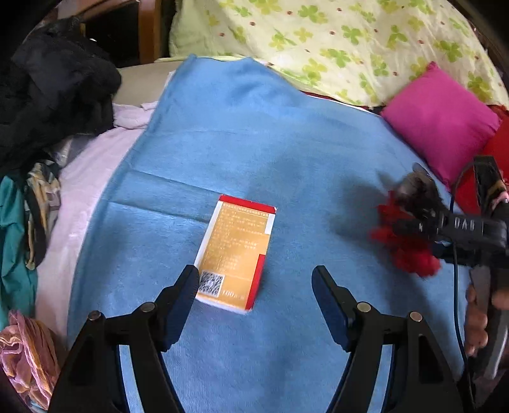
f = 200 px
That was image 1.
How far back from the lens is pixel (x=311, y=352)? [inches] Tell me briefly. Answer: Roughly 5.5 in.
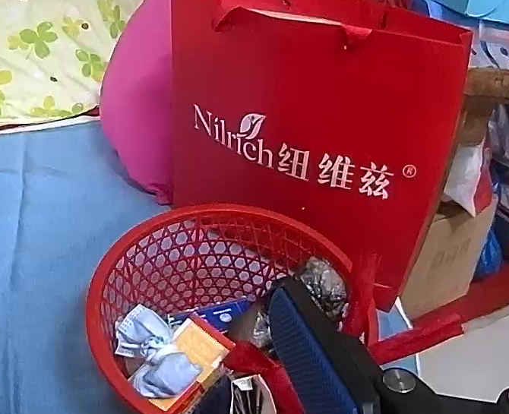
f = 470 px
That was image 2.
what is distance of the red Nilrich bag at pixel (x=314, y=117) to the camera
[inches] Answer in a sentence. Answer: It's 17.9 in away.
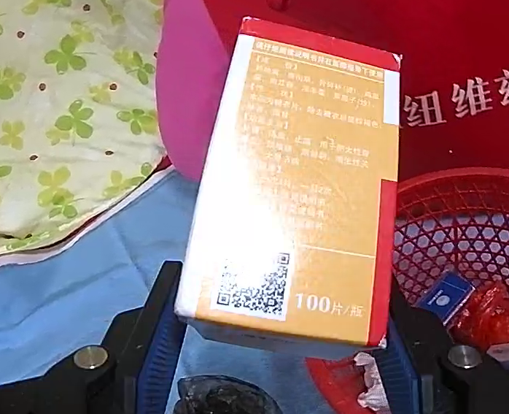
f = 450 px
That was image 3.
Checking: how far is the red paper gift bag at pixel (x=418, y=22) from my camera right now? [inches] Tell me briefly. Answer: 12.6 in from the camera.
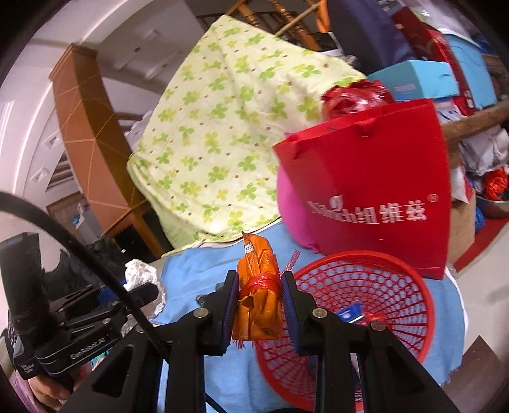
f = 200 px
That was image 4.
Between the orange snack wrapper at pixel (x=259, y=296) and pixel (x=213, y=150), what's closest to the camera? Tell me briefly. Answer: The orange snack wrapper at pixel (x=259, y=296), it seems.
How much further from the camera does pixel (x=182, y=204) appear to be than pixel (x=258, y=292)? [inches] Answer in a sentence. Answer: I'd say 40.4 in.
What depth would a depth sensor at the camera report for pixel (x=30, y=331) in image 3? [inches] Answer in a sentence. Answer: That's 26.1 in.
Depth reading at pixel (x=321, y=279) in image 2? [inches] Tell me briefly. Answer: 16.2 in from the camera.
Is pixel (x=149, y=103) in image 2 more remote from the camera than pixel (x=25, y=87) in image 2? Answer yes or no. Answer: no
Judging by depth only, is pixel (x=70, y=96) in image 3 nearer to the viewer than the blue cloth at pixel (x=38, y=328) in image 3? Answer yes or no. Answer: no
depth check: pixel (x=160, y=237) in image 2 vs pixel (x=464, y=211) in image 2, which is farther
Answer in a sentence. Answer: Pixel (x=464, y=211) in image 2 is the more distant one.
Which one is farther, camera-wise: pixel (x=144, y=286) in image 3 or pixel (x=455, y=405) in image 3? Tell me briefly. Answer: Pixel (x=144, y=286) in image 3, by depth.
